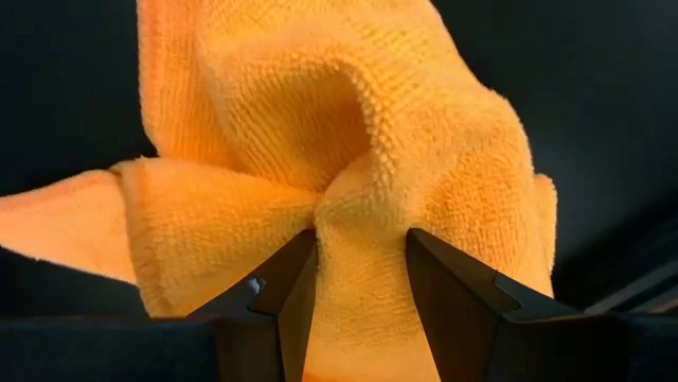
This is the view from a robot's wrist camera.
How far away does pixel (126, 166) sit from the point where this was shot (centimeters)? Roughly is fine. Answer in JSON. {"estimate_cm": 9}
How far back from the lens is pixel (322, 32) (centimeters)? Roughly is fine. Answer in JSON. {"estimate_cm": 8}
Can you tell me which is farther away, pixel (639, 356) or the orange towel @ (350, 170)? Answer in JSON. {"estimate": "orange towel @ (350, 170)"}
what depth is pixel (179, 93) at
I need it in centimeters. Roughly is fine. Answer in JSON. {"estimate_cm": 12}
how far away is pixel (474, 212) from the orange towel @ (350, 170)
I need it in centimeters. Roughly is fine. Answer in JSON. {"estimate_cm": 4}
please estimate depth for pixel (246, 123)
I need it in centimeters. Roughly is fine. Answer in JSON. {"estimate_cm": 9}
